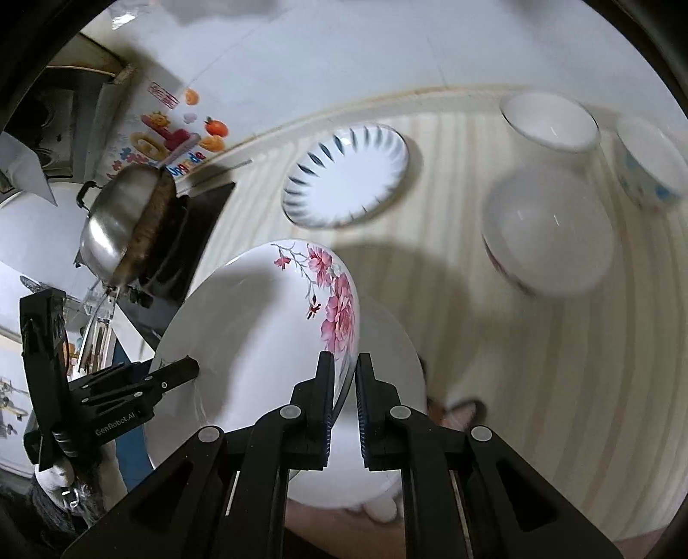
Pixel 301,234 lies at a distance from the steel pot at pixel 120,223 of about 13.9 inches.
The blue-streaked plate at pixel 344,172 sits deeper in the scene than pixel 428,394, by 5.4 inches.
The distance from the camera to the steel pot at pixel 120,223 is 13.6 inches.
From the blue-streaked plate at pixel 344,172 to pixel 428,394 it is 11.5 inches.
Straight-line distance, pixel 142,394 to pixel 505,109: 19.6 inches.
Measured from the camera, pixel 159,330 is 18.3 inches away.
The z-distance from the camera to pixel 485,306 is 8.0 inches.
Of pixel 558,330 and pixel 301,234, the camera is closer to pixel 558,330.
